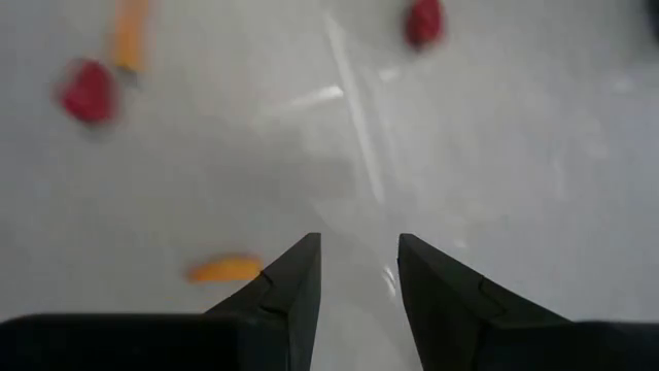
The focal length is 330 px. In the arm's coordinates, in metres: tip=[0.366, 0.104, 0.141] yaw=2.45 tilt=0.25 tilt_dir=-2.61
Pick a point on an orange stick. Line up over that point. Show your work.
Orange stick: at (224, 270)
Where the gripper would land: (328, 188)
Error right in the image ~ -0.073 m
Error up in the image ~ -0.056 m
Image right, in the arm's axes = (cos(yaw), sin(yaw)) = (cos(2.45), sin(2.45)) = (-0.770, 0.638)
Image up, in the arm's axes = (-sin(yaw), cos(yaw)) = (-0.638, -0.770)
Move = error right * image right + error up * image up = -0.073 * (-0.770, 0.638) + (-0.056) * (-0.638, -0.770) = (0.092, -0.003) m
Target = tip + move = (0.366, 0.104) + (0.092, -0.003) = (0.458, 0.101) m
Length of the move = sqrt(0.092**2 + (-0.003)**2) = 0.092 m
Lined up before the move (within 0.02 m)? 0.092 >= 0.02, so no
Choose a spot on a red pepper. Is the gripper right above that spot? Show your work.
Red pepper: at (89, 91)
Where the gripper would land: (328, 188)
Error right in the image ~ -0.149 m
Error up in the image ~ 0.065 m
Image right, in the arm's axes = (cos(yaw), sin(yaw)) = (cos(2.45), sin(2.45)) = (-0.770, 0.638)
Image up, in the arm's axes = (-sin(yaw), cos(yaw)) = (-0.638, -0.770)
Move = error right * image right + error up * image up = -0.149 * (-0.770, 0.638) + 0.065 * (-0.638, -0.770) = (0.073, -0.145) m
Target = tip + move = (0.366, 0.104) + (0.073, -0.145) = (0.439, -0.041) m
Length of the move = sqrt(0.073**2 + (-0.145)**2) = 0.162 m
Lined up (within 0.02 m)? 0.162 >= 0.02, so no
